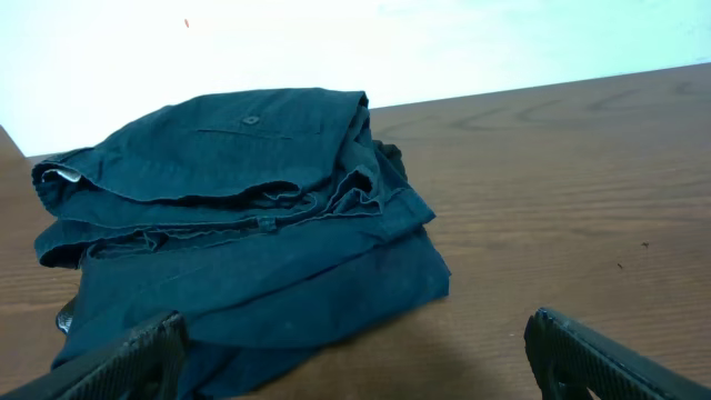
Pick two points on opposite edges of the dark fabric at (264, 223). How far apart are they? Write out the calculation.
True span ≈ 32.8 cm
Edges: (75, 307), (402, 162)
Apparent span = √((402 − 75)² + (307 − 162)²) = 358 px
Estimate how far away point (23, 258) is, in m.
0.39
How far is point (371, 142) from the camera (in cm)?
36.5
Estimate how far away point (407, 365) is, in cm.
24.2
